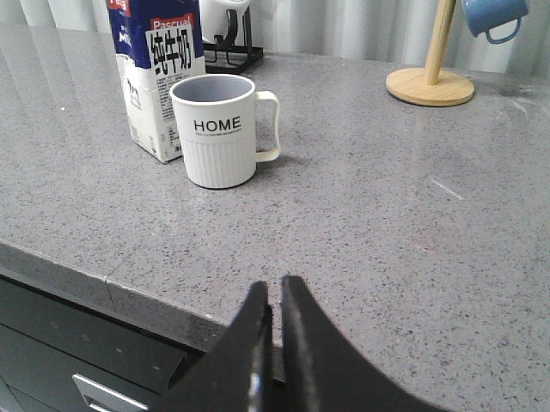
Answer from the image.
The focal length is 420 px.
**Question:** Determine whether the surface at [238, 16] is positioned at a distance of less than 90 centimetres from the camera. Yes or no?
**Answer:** Yes

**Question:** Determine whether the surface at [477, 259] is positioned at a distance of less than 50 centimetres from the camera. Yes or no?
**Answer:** Yes

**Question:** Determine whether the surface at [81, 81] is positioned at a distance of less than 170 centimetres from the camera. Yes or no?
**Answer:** Yes

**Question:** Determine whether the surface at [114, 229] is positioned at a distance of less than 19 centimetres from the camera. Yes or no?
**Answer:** No

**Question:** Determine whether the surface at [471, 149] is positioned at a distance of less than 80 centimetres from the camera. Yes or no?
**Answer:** Yes

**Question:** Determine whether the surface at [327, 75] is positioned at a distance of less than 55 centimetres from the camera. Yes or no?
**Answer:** No

